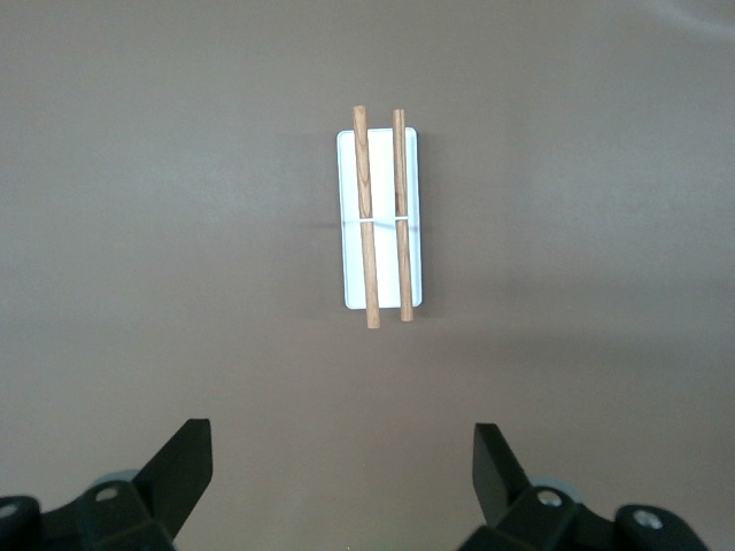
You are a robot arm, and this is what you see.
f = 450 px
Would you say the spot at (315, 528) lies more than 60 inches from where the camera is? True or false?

false

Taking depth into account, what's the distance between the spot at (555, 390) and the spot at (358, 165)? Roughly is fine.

17 inches

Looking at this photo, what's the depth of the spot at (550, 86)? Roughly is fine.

23 inches

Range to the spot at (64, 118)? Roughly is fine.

24 inches

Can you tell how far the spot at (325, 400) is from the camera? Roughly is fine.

25 inches

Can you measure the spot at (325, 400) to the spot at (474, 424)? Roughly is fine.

9 inches

